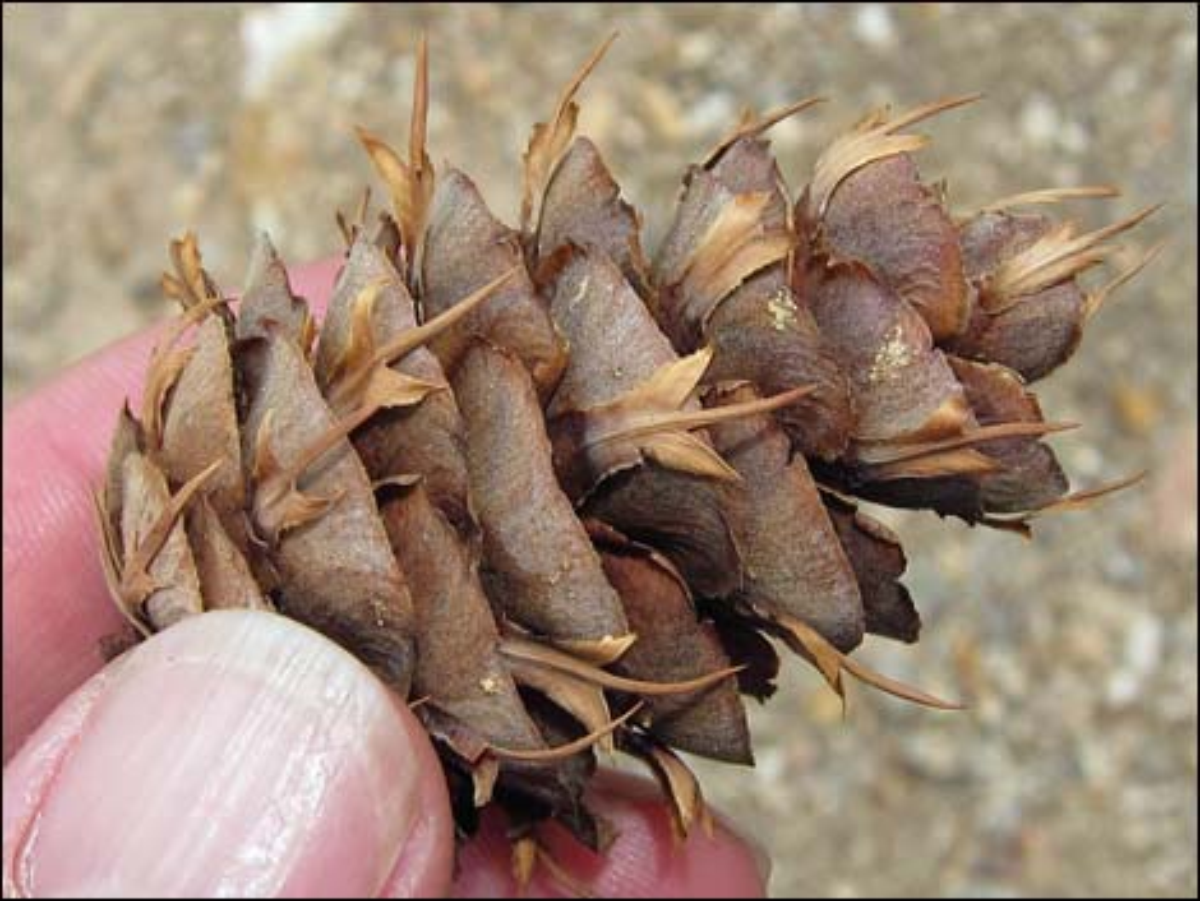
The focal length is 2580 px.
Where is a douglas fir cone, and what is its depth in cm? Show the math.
Position in the image: (603, 442)
Endpoints: (105, 557), (1147, 259)
Apparent size = √((1147 − 105)² + (557 − 259)²) = 1084 px
Physical size ≈ 5.9 cm
Distance = focal length × physical size / apparent size = 2580 × 5.9 / 1084 = 14.0 cm
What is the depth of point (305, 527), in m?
0.138
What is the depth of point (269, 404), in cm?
13.9
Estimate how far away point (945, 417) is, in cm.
13.8
